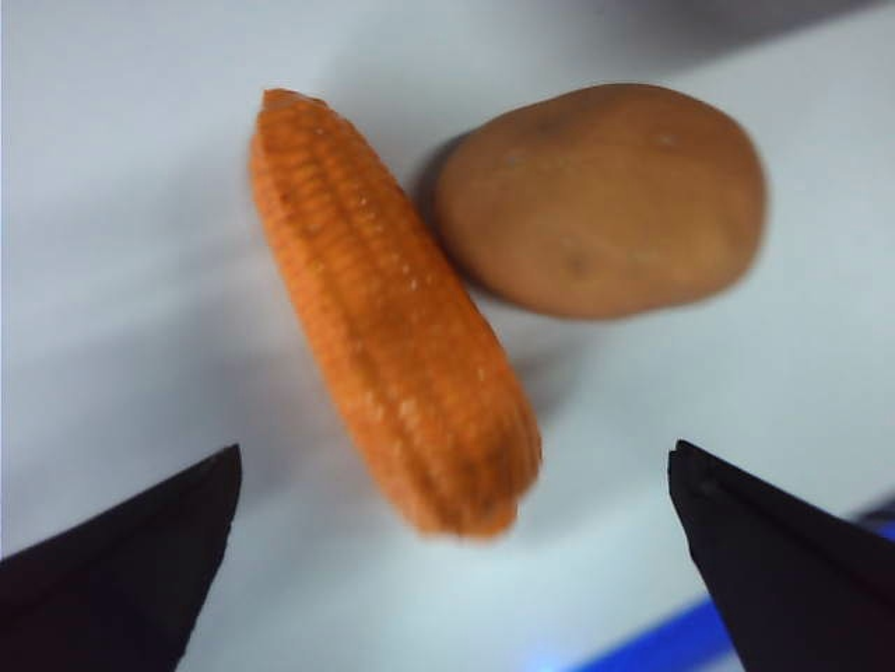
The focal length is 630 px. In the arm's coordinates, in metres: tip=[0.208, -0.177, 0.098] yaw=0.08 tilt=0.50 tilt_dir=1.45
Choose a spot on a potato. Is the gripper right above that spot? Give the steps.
Potato: at (600, 196)
Spot straight below the gripper: (449, 459)
Error right in the picture ~ 0.036 m
Error up in the picture ~ 0.063 m
Picture right, in the arm's axes = (cos(yaw), sin(yaw)) = (cos(0.08), sin(0.08)) = (0.997, 0.080)
Picture up, in the arm's axes = (-sin(yaw), cos(yaw)) = (-0.080, 0.997)
Move = error right * picture right + error up * picture up = 0.036 * (0.997, 0.080) + 0.063 * (-0.080, 0.997) = (0.031, 0.066) m
Goal = tip + move = (0.208, -0.177) + (0.031, 0.066) = (0.239, -0.111) m
Length of the move = sqrt(0.031**2 + 0.066**2) = 0.073 m
Lined up (within 0.02 m)? 0.073 >= 0.02, so no
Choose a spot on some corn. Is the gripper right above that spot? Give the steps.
Corn: at (390, 308)
Spot straight below the gripper: (449, 459)
Error right in the picture ~ -0.014 m
Error up in the picture ~ 0.036 m
Picture right, in the arm's axes = (cos(yaw), sin(yaw)) = (cos(0.08), sin(0.08)) = (0.997, 0.080)
Picture up, in the arm's axes = (-sin(yaw), cos(yaw)) = (-0.080, 0.997)
Move = error right * picture right + error up * picture up = -0.014 * (0.997, 0.080) + 0.036 * (-0.080, 0.997) = (-0.017, 0.035) m
Goal = tip + move = (0.208, -0.177) + (-0.017, 0.035) = (0.191, -0.142) m
Length of the move = sqrt((-0.017)**2 + 0.035**2) = 0.039 m
Lined up (within 0.02 m)? 0.039 >= 0.02, so no
